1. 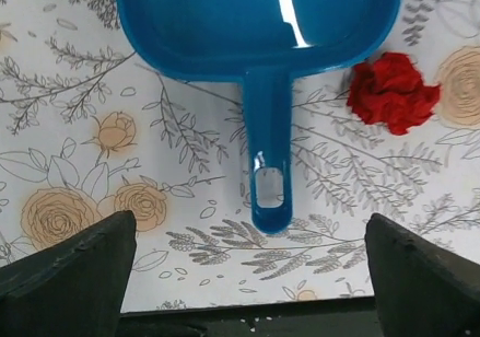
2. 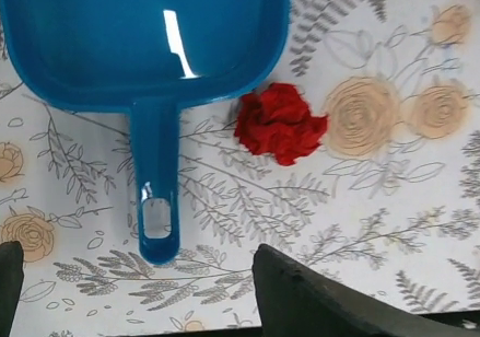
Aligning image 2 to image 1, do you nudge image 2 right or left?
right
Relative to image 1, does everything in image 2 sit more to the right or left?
left
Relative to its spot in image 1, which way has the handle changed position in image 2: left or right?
left
